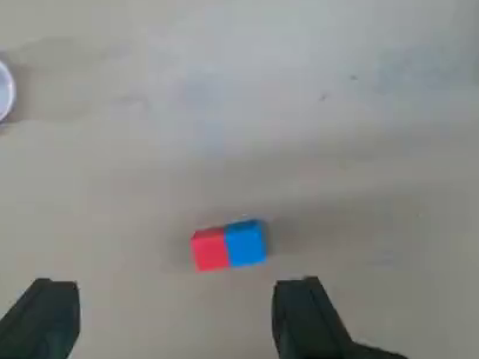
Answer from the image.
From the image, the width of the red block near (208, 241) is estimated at 3.4 cm.
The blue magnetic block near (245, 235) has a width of 3.8 cm.
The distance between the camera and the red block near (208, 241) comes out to 46.0 cm.
